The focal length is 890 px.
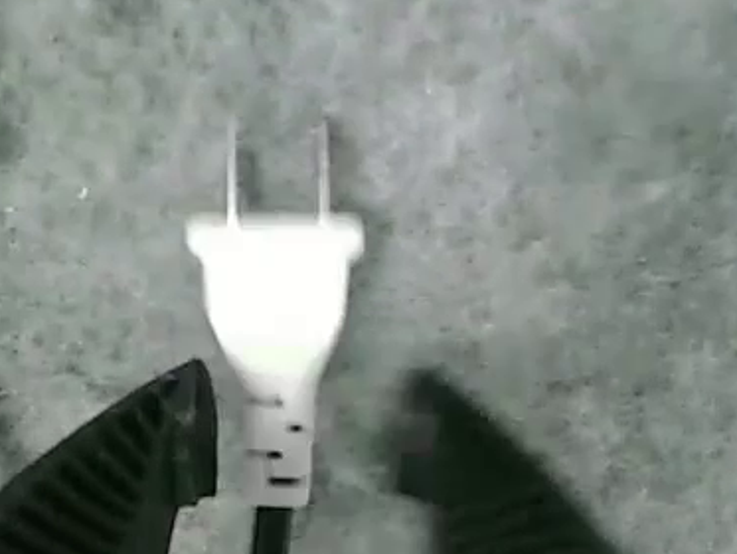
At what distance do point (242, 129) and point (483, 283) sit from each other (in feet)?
0.160

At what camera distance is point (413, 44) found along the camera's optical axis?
133mm

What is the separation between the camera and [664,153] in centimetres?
15.0

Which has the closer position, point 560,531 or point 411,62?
point 560,531

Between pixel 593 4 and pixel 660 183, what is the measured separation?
3.2 centimetres

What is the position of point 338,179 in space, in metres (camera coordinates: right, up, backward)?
(-0.005, 0.015, -0.139)

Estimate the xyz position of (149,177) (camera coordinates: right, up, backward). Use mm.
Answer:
(-33, 15, -132)

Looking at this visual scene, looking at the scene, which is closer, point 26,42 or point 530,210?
point 26,42

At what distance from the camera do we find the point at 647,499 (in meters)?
0.180

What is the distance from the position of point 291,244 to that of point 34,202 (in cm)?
4.0

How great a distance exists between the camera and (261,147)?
13.4 centimetres

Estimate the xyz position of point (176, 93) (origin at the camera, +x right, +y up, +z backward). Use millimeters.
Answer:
(-28, 27, -128)

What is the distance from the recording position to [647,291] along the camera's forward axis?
16.0 cm

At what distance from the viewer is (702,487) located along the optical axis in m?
0.182

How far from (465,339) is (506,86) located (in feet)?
0.143

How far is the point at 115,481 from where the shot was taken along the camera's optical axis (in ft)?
0.338

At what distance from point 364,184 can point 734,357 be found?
77mm

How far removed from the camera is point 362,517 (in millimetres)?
168

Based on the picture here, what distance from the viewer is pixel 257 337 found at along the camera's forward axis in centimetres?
12.7

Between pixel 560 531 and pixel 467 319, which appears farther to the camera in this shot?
pixel 467 319
